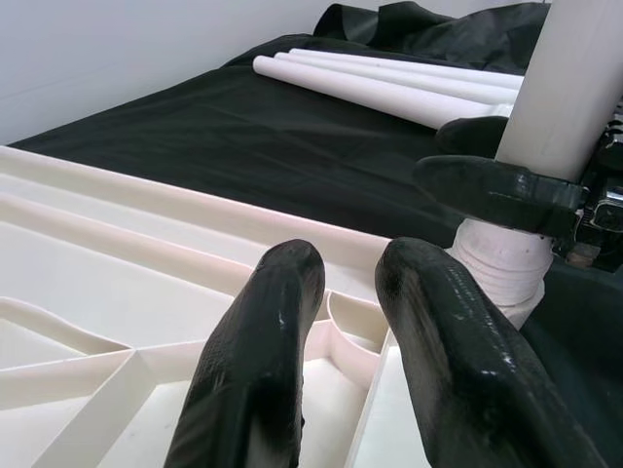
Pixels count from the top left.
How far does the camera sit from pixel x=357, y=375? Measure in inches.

7.5 in.

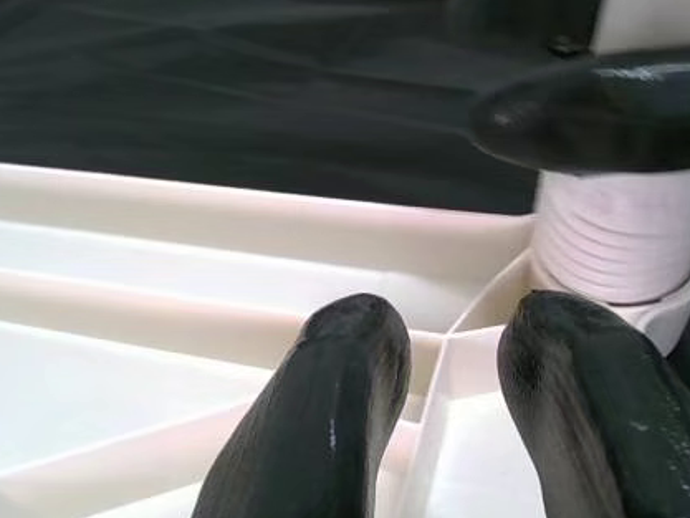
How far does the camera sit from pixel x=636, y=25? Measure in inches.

6.0 in.

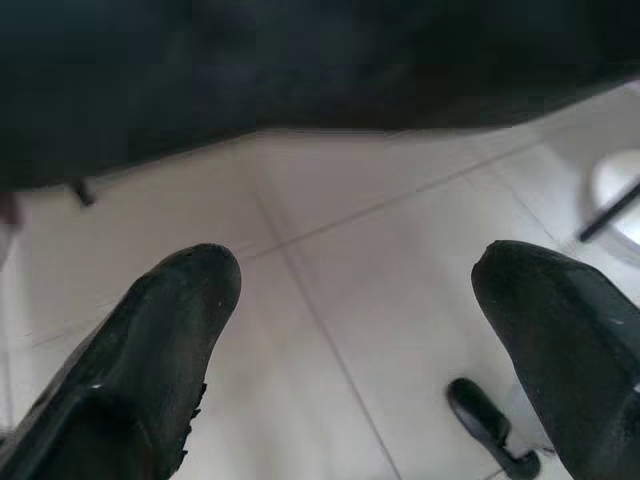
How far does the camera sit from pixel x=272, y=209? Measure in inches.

33.4 in.

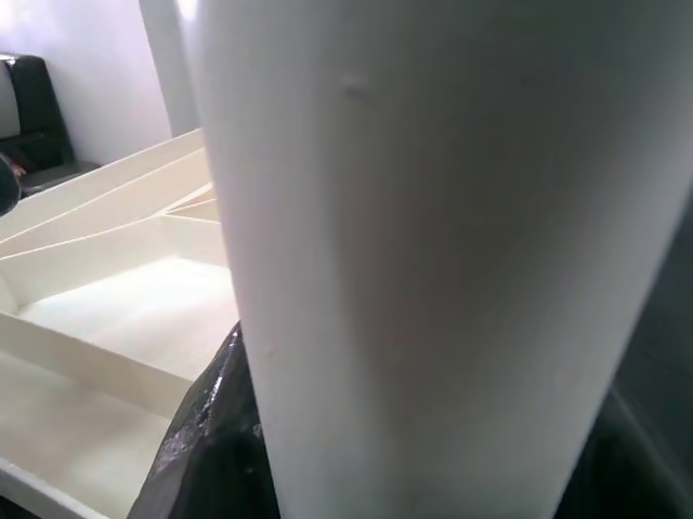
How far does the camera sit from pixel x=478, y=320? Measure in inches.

2.0 in.

